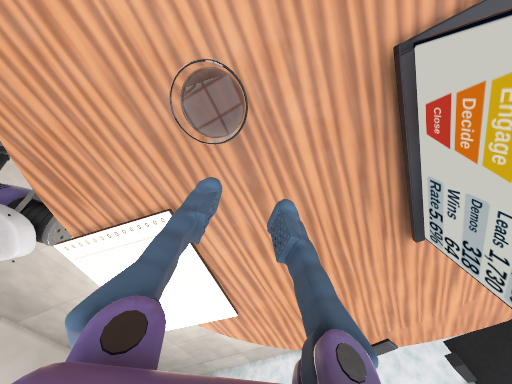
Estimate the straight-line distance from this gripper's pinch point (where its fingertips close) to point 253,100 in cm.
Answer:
18.7

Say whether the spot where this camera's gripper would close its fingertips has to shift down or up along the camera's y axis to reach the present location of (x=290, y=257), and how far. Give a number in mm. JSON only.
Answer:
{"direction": "down", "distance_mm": 27}

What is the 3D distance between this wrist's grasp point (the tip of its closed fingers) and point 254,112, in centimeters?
18.2

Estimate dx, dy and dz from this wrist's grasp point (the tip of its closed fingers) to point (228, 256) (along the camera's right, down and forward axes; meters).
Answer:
(-0.053, 0.132, 0.264)

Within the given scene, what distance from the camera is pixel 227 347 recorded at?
2.12m

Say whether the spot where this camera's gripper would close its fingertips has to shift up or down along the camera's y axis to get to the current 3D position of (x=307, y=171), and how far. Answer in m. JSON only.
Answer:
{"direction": "up", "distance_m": 0.046}

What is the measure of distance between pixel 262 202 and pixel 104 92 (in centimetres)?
28.5

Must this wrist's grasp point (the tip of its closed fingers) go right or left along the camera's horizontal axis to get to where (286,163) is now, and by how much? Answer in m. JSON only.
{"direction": "right", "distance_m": 0.059}

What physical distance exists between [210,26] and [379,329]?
837mm

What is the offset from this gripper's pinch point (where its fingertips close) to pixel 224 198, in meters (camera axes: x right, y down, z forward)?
(-0.050, 0.001, 0.196)

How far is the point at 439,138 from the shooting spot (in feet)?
0.79

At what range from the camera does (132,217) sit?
34.6cm

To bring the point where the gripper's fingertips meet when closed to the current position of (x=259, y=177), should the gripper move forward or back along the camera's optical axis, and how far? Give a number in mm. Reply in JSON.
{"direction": "forward", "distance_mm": 178}

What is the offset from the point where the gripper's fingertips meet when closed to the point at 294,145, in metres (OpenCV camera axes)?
(0.069, -0.085, 0.153)

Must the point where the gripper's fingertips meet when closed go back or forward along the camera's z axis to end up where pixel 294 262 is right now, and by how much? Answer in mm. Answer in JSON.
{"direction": "back", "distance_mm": 36}

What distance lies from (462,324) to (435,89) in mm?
757

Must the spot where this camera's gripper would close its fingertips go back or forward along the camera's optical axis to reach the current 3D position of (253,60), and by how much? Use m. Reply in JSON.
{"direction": "forward", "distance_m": 0.101}

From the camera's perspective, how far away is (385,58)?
9.36 inches

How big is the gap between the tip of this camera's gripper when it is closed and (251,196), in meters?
0.20

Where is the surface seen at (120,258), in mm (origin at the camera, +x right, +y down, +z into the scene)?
(-286, 140, 380)
